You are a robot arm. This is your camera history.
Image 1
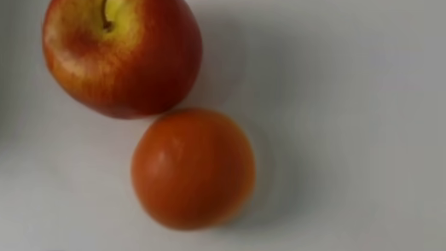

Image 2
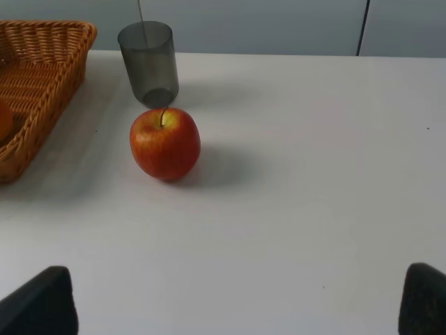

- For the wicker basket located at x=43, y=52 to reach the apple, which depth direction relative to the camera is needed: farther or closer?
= closer
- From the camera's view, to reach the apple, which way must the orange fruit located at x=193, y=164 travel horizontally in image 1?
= left
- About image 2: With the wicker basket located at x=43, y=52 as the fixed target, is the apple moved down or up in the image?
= up
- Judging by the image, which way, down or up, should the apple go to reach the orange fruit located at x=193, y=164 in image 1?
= down
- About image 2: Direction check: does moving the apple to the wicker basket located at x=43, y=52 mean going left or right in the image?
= left
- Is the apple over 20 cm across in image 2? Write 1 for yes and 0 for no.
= 0
